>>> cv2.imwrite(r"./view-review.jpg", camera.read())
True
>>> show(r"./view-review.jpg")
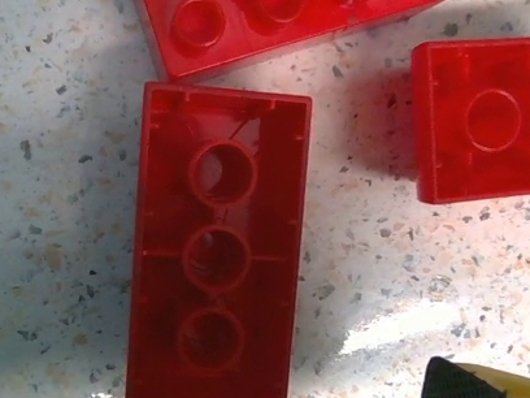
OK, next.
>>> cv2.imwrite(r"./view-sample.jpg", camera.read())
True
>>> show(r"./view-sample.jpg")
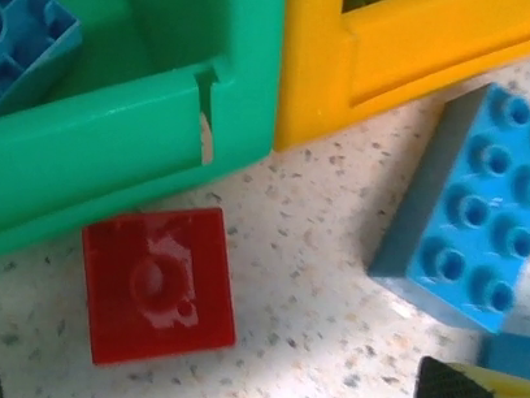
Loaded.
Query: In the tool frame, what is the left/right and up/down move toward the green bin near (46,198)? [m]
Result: 0.031 m left; 0.030 m up
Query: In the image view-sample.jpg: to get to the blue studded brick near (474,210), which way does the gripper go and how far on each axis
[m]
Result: 0.071 m right; 0.009 m up; 0.054 m forward
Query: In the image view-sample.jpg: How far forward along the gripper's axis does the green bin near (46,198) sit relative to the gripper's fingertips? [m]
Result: 0.018 m
